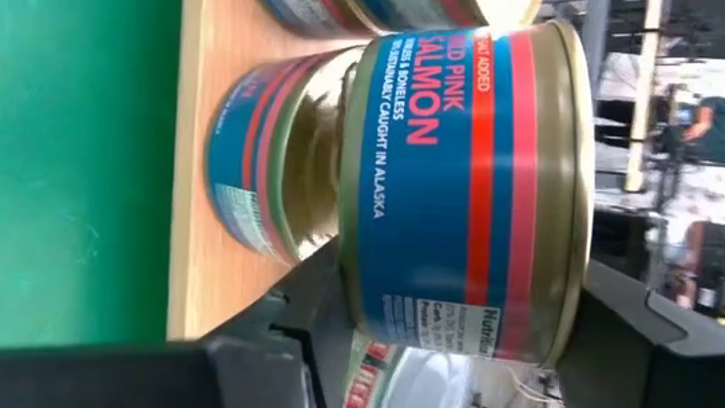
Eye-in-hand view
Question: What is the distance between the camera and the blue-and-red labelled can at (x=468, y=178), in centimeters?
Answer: around 7.5 centimeters

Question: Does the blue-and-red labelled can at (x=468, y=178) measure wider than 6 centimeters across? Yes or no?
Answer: no

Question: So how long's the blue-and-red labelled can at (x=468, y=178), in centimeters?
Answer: around 6.6 centimeters

